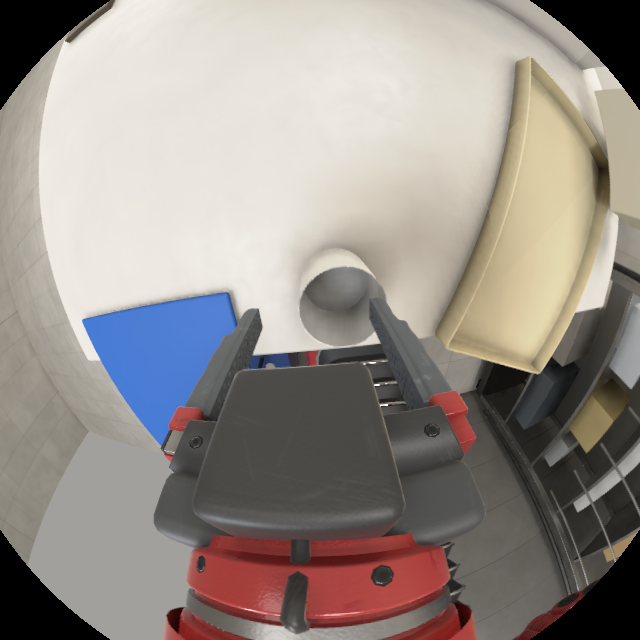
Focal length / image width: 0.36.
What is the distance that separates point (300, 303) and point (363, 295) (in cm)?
8.3

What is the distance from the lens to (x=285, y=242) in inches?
8.50

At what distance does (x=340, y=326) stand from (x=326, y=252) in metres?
0.071

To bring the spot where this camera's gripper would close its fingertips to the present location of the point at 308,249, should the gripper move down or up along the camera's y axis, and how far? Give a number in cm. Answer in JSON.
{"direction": "up", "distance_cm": 6.5}

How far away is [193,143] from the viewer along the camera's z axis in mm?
160

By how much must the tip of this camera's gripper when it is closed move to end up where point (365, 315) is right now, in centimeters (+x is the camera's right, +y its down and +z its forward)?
(4.7, 0.1, 4.5)

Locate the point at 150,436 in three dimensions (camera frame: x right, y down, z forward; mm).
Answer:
(-1736, 1193, 1697)

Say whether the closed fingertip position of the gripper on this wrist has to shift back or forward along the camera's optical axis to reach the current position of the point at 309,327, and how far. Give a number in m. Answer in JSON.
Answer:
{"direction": "forward", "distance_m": 0.023}

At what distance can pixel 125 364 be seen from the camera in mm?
272

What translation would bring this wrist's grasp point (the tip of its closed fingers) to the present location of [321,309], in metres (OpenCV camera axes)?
(0.005, -0.006, 0.078)

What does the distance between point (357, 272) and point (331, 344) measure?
8.5cm

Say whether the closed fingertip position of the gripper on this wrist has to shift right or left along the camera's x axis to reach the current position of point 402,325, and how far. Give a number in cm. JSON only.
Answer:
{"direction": "right", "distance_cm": 5.0}

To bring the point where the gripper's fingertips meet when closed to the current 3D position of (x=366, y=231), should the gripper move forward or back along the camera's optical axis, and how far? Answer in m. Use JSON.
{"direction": "forward", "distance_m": 0.044}

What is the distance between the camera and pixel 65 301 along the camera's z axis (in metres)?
0.225

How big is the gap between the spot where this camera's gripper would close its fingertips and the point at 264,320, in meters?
0.104

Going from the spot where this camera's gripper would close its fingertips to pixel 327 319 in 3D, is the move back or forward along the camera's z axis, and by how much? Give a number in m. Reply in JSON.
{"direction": "forward", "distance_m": 0.062}

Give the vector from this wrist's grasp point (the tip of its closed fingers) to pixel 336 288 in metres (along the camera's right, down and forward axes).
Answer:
(0.021, -0.028, 0.069)

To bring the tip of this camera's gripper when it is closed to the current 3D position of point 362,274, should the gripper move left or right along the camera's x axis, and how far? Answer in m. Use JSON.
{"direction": "right", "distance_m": 0.048}

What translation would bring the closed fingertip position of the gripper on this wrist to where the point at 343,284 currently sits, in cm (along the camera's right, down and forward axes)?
(2.8, -3.2, 6.7)

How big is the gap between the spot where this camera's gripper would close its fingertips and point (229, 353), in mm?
74
